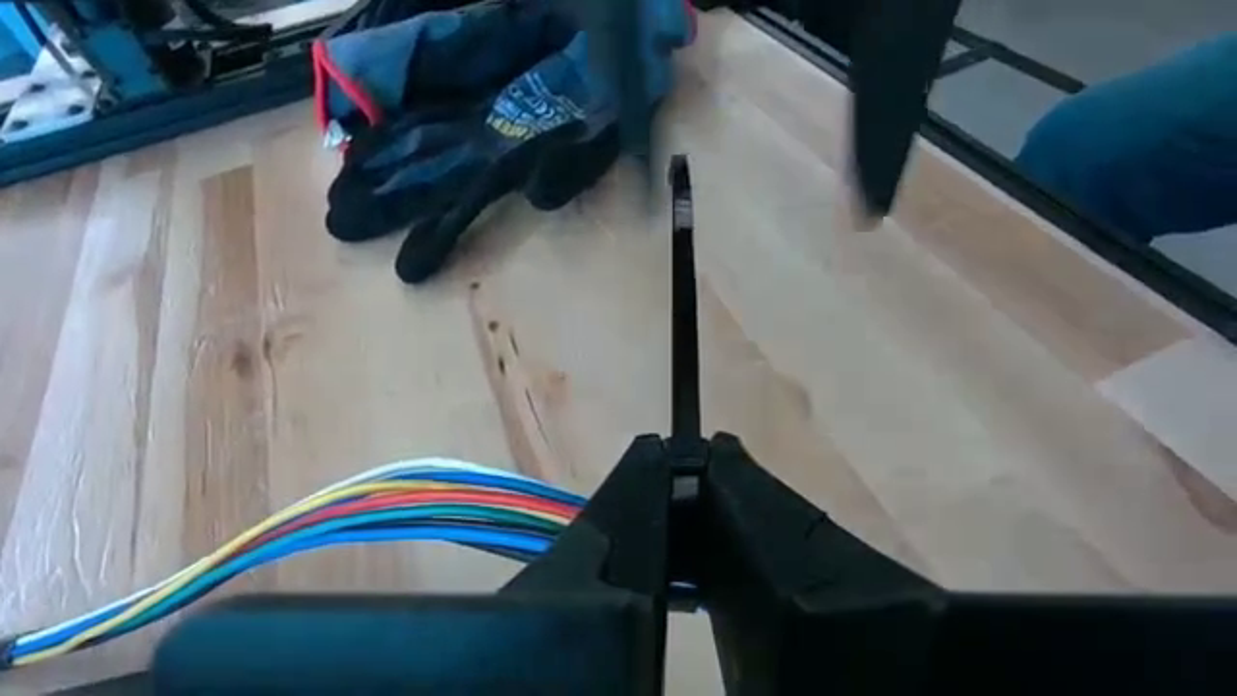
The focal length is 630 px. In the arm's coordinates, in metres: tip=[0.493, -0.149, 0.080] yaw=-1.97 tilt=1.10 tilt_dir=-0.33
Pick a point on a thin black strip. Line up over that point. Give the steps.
Thin black strip: pixel (1170, 279)
Spot straight below the gripper: (698, 629)
Offset right in the image ≈ 0.184 m
Offset up in the image ≈ 0.118 m
Image right, in the arm's axes = (cos(yaw), sin(yaw)) = (cos(-1.97), sin(-1.97)) = (-0.389, -0.921)
Image up, in the arm's axes = (-sin(yaw), cos(yaw)) = (0.921, -0.389)
Move = offset right × image right + offset up × image up = 0.184 × (-0.389, -0.921) + 0.118 × (0.921, -0.389) = (0.037, -0.215) m
Target = tip + move = (0.493, -0.149) + (0.037, -0.215) = (0.530, -0.364) m
Length of the move = √(0.037² + (-0.215)²) = 0.218 m
Lined up already (within 0.02 m)? 0.218 ≥ 0.02, so no
